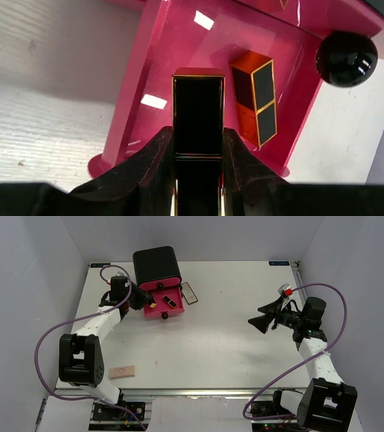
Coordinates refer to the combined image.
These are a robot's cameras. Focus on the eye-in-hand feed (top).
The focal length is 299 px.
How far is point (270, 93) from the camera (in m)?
0.225
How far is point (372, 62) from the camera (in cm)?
14.9
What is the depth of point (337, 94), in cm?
52.1
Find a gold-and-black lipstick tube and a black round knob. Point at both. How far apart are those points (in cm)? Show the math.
Gold-and-black lipstick tube: pixel (197, 135), depth ≈ 13.2 cm
Black round knob: pixel (346, 58), depth ≈ 14.7 cm
Difference across the image ≈ 8.2 cm
Depth difference = 14.7 − 13.2 = 1.5 cm
Distance = √(difference across the image² + depth difference²) = √(8.2² + 1.5²) = 8.3 cm
